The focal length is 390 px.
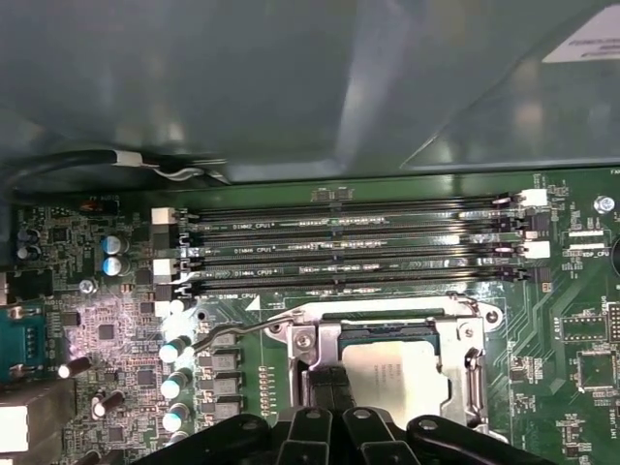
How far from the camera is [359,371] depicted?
6.28 inches

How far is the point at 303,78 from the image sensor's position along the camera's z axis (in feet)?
0.247

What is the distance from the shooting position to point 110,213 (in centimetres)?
16.9

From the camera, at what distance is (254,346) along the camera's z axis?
16.7 cm

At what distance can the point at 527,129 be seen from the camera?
109mm

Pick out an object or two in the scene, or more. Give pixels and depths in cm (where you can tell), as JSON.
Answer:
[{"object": "bent wire locking lever", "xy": [219, 331]}, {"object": "green motherboard", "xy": [572, 321], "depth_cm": 16.6}, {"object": "cpu cover", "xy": [474, 372], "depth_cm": 16.0}]

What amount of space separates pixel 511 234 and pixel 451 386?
0.068 meters

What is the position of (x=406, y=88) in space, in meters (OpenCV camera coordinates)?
(0.021, -0.031, 0.080)

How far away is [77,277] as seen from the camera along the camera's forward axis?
16.9 centimetres

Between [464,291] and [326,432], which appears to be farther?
[464,291]

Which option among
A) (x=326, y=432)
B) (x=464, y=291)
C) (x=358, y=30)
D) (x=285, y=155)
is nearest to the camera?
(x=358, y=30)

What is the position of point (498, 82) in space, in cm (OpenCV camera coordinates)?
(3.8, -3.1, 7.6)

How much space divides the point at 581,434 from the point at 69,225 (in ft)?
0.797

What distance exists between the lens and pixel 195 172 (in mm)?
150

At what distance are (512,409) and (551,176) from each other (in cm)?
10.3

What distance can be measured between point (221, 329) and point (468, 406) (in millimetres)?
109

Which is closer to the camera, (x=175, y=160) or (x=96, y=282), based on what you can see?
(x=175, y=160)

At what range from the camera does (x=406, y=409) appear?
0.159 meters
